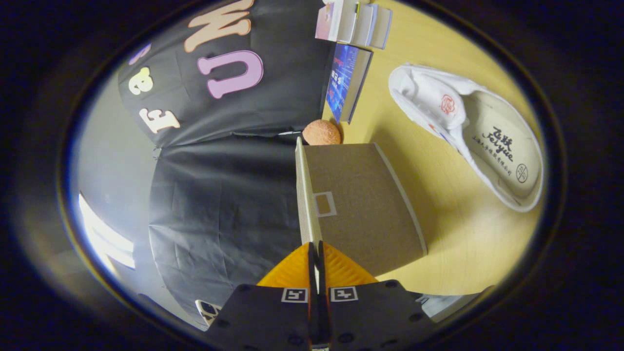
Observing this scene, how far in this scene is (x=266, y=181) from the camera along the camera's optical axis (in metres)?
0.828

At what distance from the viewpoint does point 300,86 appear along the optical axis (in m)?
0.687

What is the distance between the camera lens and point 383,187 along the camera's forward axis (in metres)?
0.236

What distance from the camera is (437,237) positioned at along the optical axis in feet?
0.541

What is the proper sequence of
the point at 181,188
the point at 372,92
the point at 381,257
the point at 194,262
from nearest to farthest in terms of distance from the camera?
the point at 381,257
the point at 372,92
the point at 194,262
the point at 181,188

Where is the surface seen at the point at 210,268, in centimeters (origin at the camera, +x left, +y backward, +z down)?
(53.5, -56.3, 50.5)

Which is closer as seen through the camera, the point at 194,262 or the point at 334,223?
the point at 334,223

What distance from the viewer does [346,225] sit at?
0.640ft

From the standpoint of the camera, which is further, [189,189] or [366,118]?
[189,189]

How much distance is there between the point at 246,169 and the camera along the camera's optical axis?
0.845 metres

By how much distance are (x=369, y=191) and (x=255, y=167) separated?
76.4 centimetres

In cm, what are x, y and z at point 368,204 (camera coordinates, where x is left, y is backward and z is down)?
(-7.4, -21.6, 3.7)

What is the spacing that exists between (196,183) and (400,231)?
100.8cm

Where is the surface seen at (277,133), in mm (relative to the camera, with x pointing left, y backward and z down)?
(250, -963, -355)

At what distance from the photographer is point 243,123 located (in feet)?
2.804

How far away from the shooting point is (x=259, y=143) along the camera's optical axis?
2.979 ft

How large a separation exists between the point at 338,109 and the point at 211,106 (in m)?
0.769

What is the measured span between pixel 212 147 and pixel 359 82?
958 millimetres

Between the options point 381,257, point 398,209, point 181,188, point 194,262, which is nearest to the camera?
point 381,257

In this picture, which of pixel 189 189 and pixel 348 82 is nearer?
pixel 348 82

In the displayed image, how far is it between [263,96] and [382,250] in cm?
90.0

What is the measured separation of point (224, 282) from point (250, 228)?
385 millimetres

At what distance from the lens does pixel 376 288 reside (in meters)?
0.062
